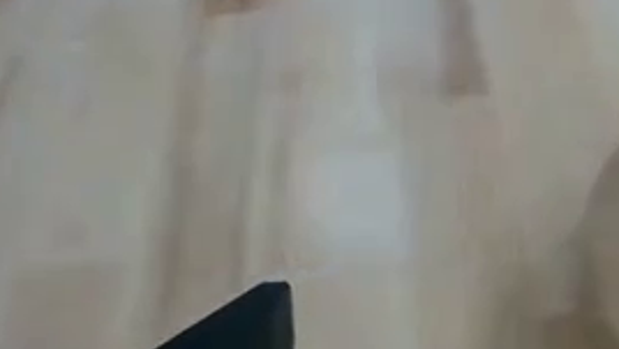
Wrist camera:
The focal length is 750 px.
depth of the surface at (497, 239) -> 259 mm
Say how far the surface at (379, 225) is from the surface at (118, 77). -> 156 mm
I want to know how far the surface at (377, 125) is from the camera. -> 308 mm
